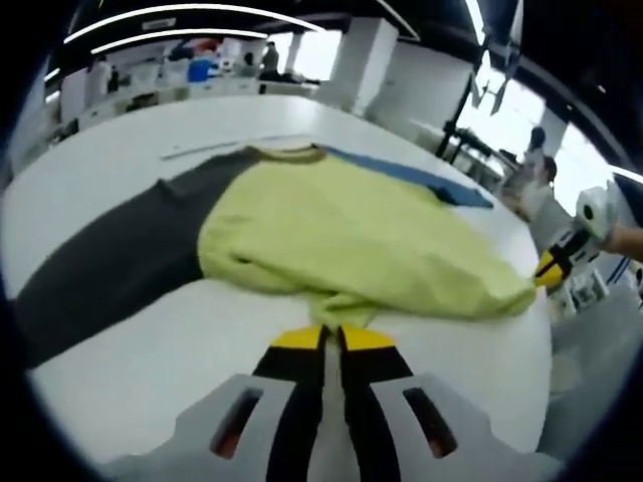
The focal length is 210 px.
### How far from the surface at (405, 92) is the surface at (456, 99) (m)?
1.11 metres

### How far from the surface at (290, 137) is the surface at (412, 95) (m)?
4.53 metres

### How far from the surface at (450, 237) is the surface at (280, 122) (m)?
0.44 metres

### At what distance from the camera does the surface at (280, 122) appear (m)?
0.45 metres

### Along the viewing direction, how far away is the surface at (405, 92) (m)?
3.56 metres

### Between the surface at (415, 100) and the surface at (450, 237), what's closest to the camera?
the surface at (450, 237)

